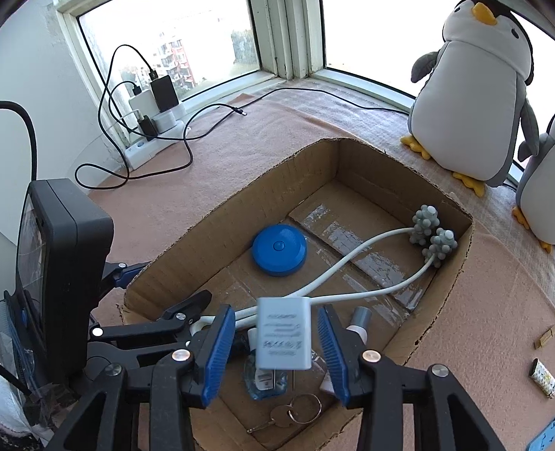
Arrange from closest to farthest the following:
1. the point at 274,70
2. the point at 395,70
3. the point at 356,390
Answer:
the point at 356,390 < the point at 395,70 < the point at 274,70

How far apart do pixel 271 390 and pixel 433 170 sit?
336 millimetres

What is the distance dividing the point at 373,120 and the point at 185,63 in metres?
0.398

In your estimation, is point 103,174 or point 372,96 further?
point 372,96

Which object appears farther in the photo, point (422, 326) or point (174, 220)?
point (174, 220)

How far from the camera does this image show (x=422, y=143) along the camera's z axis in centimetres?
29.1

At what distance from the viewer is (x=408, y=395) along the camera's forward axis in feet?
0.183

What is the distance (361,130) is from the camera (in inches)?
13.75

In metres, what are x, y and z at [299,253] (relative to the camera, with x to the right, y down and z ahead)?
(0.020, 0.025, 0.208)

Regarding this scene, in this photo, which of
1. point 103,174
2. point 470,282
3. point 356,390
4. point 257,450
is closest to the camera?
point 356,390

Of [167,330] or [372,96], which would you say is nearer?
[167,330]

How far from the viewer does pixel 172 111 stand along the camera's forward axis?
37.3 cm

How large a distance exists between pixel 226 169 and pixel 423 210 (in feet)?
0.817

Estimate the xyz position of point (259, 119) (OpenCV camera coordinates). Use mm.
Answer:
(-32, -190, 394)

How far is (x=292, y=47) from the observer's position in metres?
0.452

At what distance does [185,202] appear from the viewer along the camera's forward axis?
290 mm

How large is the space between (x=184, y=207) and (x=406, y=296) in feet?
0.881

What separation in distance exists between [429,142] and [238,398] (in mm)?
384

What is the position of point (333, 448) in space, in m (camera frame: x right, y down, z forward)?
(0.045, 0.170, 0.118)

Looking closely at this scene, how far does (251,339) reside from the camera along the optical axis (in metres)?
0.163

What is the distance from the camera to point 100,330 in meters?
0.104

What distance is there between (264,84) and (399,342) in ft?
1.873

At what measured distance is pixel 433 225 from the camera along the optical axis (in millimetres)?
179
